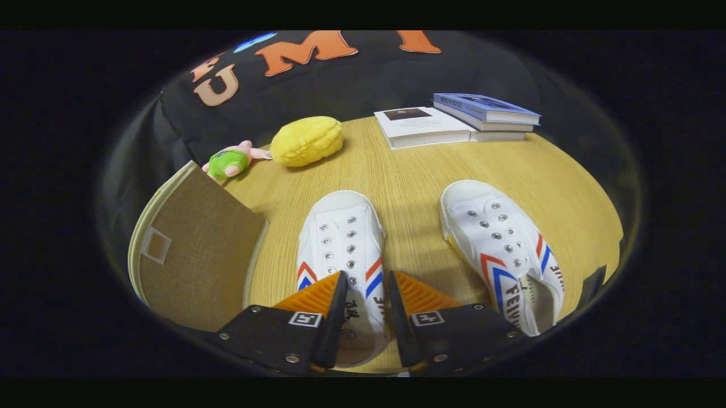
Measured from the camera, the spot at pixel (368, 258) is 14.1 cm away.
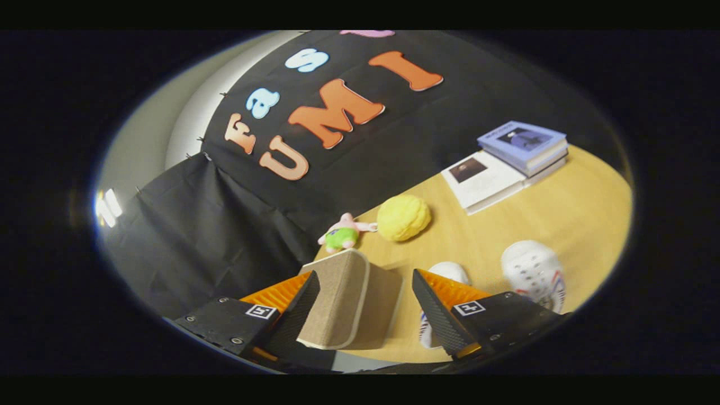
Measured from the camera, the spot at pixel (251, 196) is 107.7 cm away.
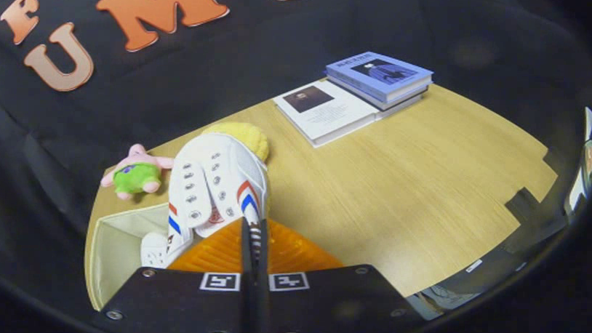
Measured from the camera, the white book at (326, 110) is 54.7 cm away.
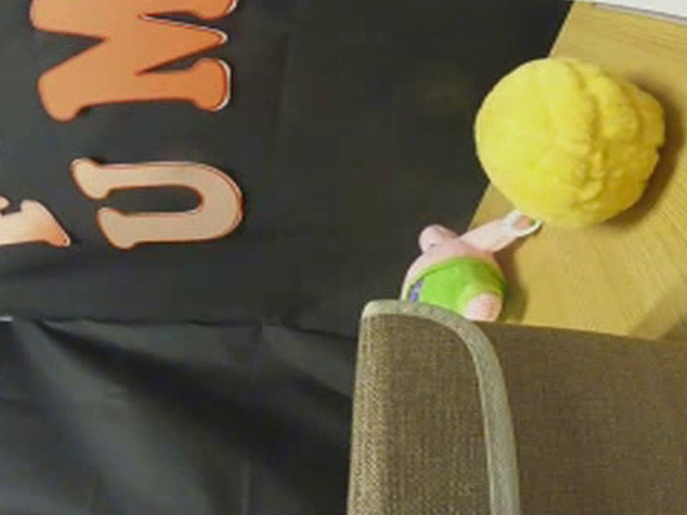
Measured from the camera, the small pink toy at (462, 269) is 52.8 cm away.
